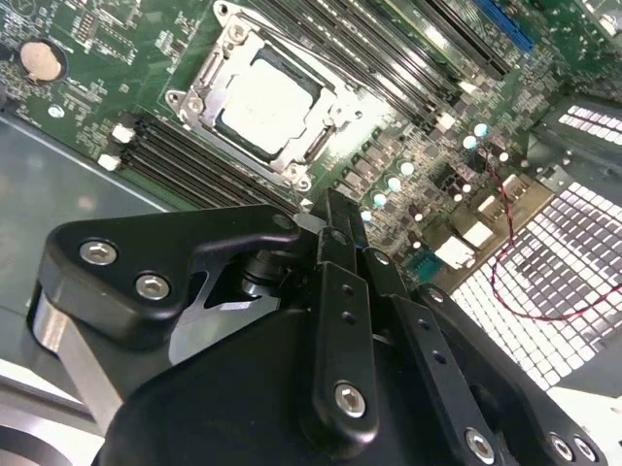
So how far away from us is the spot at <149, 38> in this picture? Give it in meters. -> 0.210 meters.
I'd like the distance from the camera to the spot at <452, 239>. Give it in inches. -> 9.8 inches.
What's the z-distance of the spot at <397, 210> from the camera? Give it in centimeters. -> 26.9 centimeters.
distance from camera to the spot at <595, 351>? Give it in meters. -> 0.168 meters.
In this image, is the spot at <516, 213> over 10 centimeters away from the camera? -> Yes.
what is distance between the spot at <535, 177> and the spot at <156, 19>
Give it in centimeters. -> 24.5 centimeters.
